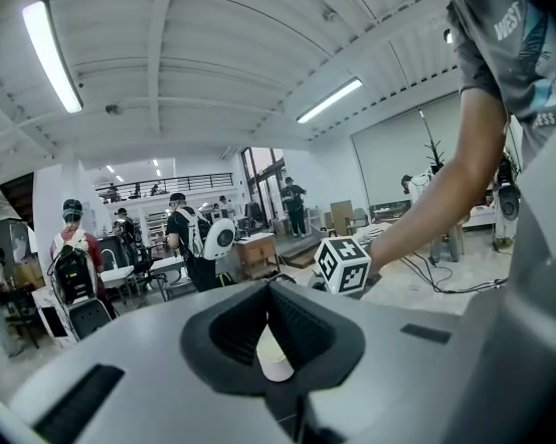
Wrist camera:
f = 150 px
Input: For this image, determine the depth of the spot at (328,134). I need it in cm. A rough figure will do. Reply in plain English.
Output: The spot at (328,134) appears at a camera distance of 358 centimetres.
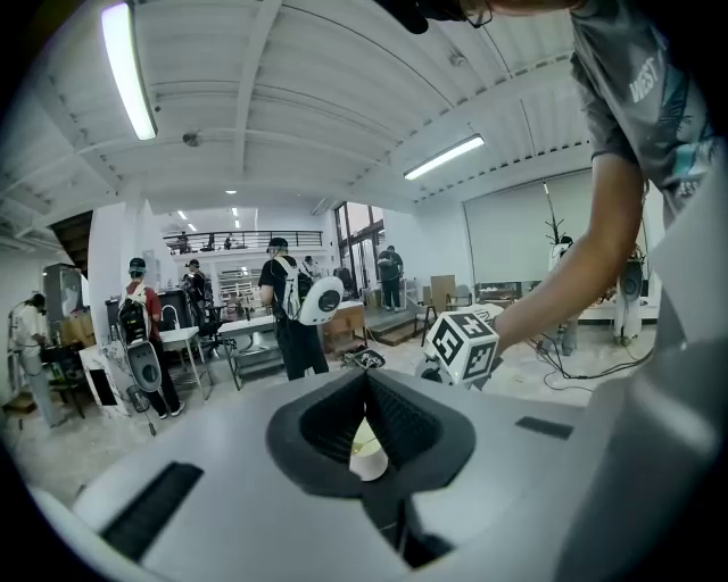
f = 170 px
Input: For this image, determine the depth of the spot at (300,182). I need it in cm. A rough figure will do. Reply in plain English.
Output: The spot at (300,182) appears at a camera distance of 236 centimetres.
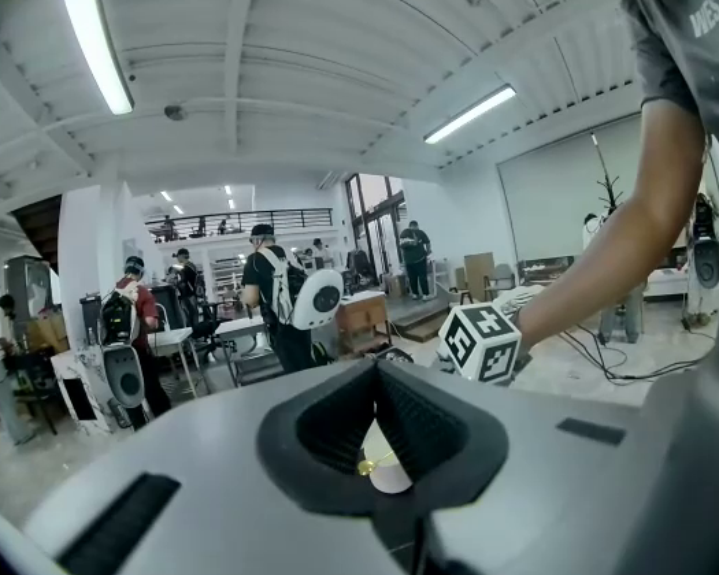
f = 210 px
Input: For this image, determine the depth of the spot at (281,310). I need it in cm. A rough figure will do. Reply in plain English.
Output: The spot at (281,310) appears at a camera distance of 129 centimetres.
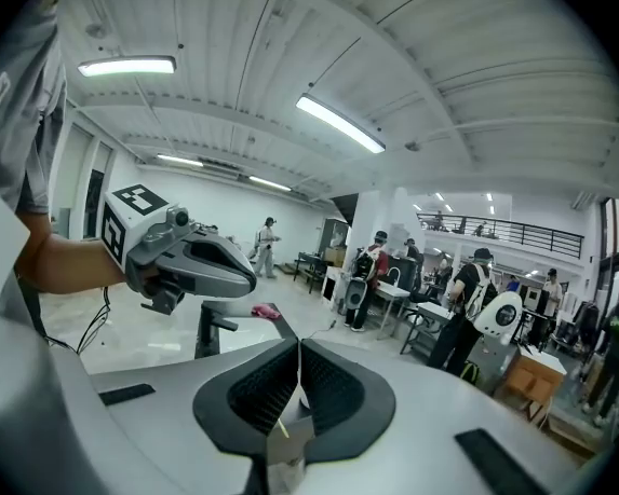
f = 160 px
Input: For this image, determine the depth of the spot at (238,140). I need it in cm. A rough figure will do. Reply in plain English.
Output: The spot at (238,140) appears at a camera distance of 274 centimetres.
